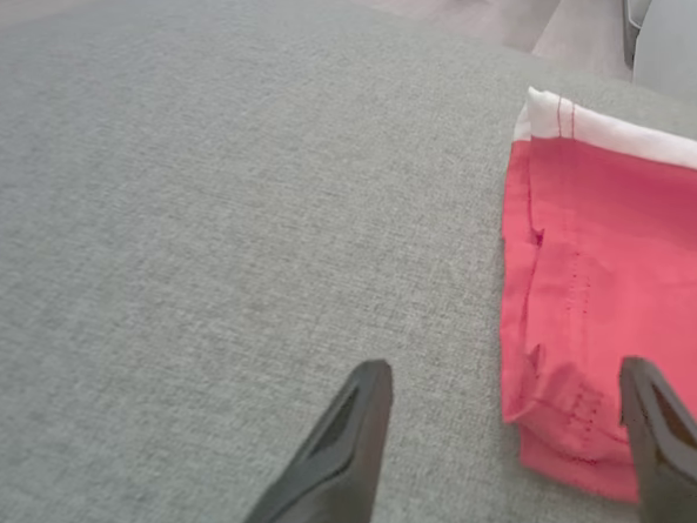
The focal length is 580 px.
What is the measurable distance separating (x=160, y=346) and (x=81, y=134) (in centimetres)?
11.0

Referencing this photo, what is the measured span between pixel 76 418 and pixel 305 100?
0.167 m

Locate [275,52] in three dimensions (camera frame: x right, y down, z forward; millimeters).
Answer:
(-33, -101, 312)

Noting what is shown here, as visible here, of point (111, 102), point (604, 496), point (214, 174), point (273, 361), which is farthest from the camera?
point (111, 102)

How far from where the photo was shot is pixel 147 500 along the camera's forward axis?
130 mm

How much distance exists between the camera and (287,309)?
6.64 inches

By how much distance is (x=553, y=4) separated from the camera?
79.14 inches

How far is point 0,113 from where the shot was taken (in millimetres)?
248

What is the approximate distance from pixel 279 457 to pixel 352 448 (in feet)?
0.188

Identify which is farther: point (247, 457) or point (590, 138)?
point (590, 138)

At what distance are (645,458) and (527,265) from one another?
0.329 feet

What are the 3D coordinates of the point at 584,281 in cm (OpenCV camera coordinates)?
(7.2, 0.5, 16.9)

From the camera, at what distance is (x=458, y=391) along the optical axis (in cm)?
14.7

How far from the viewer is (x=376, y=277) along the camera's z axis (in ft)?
0.586

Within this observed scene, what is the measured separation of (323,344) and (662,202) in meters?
0.129

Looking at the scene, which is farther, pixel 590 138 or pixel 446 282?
pixel 590 138

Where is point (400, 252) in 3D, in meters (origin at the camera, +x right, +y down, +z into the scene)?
(0.017, -0.003, 0.188)

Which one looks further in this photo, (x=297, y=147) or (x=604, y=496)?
(x=297, y=147)

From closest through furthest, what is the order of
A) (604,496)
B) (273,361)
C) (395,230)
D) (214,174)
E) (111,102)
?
(604,496), (273,361), (395,230), (214,174), (111,102)

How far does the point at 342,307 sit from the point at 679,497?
0.112 m

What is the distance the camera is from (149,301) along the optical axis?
0.171 m

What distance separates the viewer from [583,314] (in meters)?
0.160

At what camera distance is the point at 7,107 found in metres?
0.253
